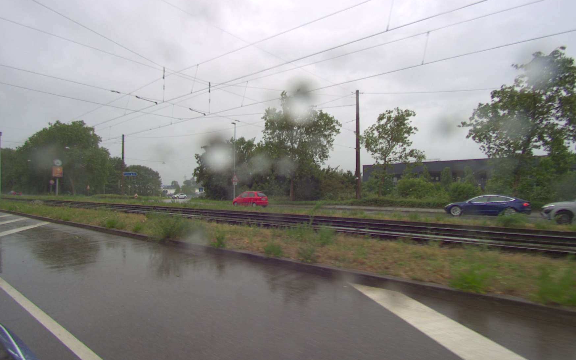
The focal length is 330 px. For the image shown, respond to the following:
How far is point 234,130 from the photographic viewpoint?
41648 mm

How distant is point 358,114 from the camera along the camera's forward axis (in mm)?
34188

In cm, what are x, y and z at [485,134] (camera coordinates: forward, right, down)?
(2487, 1457, -330)

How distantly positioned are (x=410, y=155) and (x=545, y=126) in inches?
387

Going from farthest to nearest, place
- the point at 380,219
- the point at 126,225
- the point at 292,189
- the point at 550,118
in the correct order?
the point at 292,189, the point at 550,118, the point at 380,219, the point at 126,225

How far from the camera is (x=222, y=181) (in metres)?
57.3

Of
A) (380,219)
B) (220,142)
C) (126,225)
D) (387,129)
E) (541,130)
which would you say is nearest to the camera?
(126,225)

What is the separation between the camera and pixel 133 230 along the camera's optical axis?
33.4ft

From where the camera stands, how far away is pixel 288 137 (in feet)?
124

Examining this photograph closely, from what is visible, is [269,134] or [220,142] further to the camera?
[220,142]

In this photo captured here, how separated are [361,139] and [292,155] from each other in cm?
899

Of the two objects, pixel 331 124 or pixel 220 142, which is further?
pixel 220 142

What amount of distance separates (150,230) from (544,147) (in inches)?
1118

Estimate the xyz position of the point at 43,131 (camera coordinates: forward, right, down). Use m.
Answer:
(76.23, -58.72, -11.23)

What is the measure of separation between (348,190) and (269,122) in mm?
12741

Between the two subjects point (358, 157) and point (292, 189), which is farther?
point (292, 189)

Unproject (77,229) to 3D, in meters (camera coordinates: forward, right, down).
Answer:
(12.06, -7.95, 1.82)

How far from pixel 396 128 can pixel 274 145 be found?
16.7m

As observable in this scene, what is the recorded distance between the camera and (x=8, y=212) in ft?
64.5

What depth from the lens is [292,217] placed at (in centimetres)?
1657

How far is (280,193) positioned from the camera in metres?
50.4

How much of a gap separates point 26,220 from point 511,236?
20918 mm

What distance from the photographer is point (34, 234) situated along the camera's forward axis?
1073 centimetres
